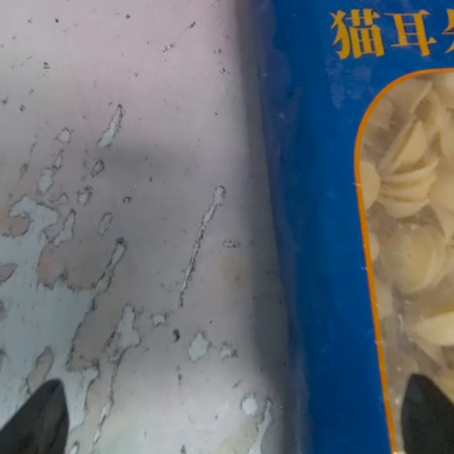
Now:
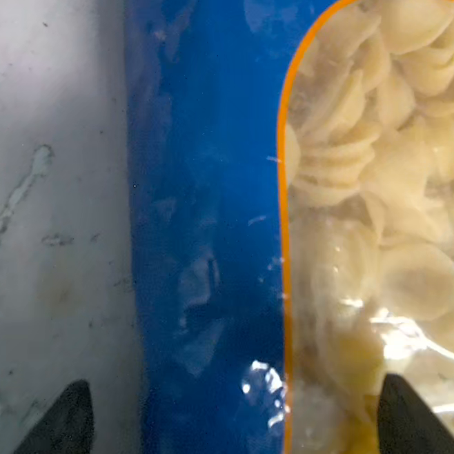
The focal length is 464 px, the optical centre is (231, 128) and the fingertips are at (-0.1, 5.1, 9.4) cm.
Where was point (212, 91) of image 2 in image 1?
[318, 148]
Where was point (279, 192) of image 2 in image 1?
[359, 207]
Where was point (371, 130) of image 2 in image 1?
[431, 161]
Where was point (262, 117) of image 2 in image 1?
[344, 160]
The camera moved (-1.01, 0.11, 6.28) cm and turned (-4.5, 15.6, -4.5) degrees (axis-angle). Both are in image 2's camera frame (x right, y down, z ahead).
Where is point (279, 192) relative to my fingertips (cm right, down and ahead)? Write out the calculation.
Match in image 1: (359, 207)
Lens distortion: small
With the camera's turn undone = (359, 207) rotated by (4.5, -15.6, 4.5) degrees = (224, 172)
Parallax in x = 224 - 279 = -55 px
Pixels from centre = 224 - 231 = -7 px
Depth = (focal length * move right - pixels from centre * move ahead) / parallax = (464 * (-1.01) - (-7) * 6.28) / (-55) = (-468.64 - (-43.96)) / (-55) = -424.68 / (-55) = 7.7 cm
Right of the camera = (x - centre x) * depth / focal length = (279 - 231) * 7.7 / 464 = 0.8 cm
Down from the camera = (y - centre y) * depth / focal length = (192 - 128) * 7.7 / 464 = 1.1 cm
From the fingertips = (right, down, depth) - fingertips = (0.8, 1.1, 7.7) - (-0.1, 5.1, 9.4) = (0.9, -4.0, -1.7) cm
Between the fingers? no
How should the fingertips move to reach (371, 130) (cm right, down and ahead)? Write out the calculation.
Match in image 1: (431, 161)
Lens distortion: small
With the camera's turn undone = (431, 161) rotated by (4.5, -15.6, 4.5) degrees = (292, 133)
Parallax in x = 292 - 371 = -79 px
Pixels from centre = 292 - 231 = 61 px
Depth = (focal length * move right - pixels from centre * move ahead) / parallax = (464 * (-1.01) - 61 * 6.28) / (-79) = (-468.64 - 383.08) / (-79) = -851.72 / (-79) = 10.8 cm
Right of the camera = (x - centre x) * depth / focal length = (371 - 231) * 10.8 / 464 = 3.3 cm
Down from the camera = (y - centre y) * depth / focal length = (130 - 128) * 10.8 / 464 = 0.0 cm
From the fingertips = (right, down, depth) - fingertips = (3.3, 0.0, 10.8) - (-0.1, 5.1, 9.4) = (3.4, -5.1, 1.4) cm
Between the fingers? no
